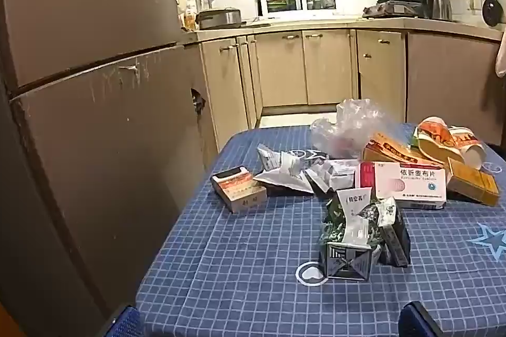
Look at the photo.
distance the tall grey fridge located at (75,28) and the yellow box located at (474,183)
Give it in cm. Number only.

64

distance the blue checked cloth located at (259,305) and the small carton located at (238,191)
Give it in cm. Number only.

20

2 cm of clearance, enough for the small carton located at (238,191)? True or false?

false

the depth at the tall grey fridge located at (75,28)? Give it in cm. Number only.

37

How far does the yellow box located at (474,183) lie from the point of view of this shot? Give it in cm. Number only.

38

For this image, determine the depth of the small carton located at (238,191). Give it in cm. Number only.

46

